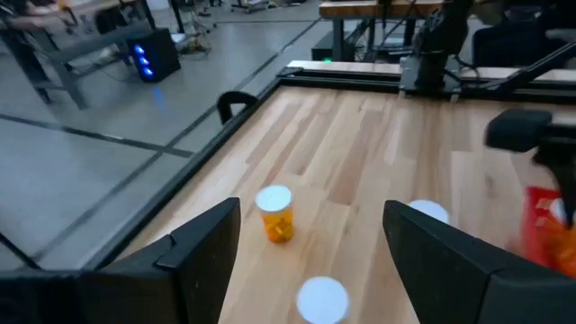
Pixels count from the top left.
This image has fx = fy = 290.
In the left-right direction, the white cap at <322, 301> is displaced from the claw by 0.7 inches to the right.
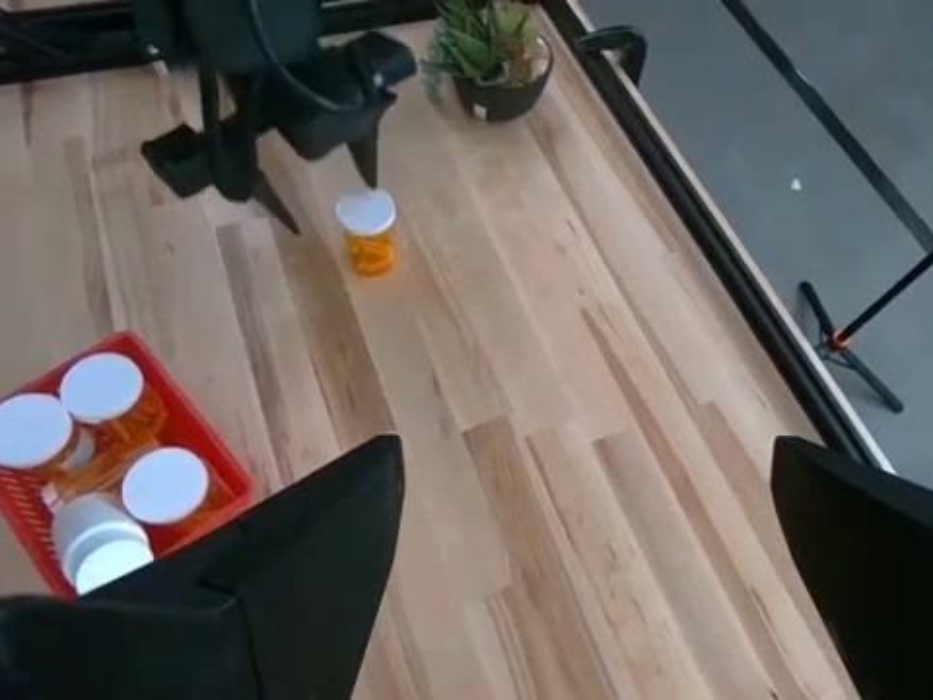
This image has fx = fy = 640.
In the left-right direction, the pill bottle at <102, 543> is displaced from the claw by 9.6 inches to the left.
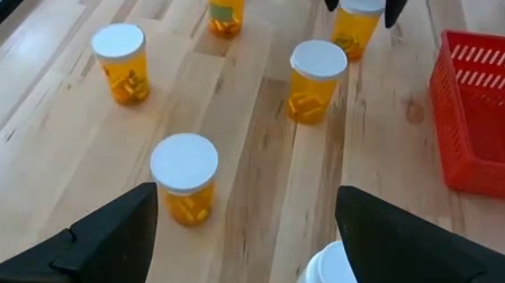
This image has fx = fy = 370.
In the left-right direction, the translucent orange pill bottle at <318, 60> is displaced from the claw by 2.8 inches to the right.
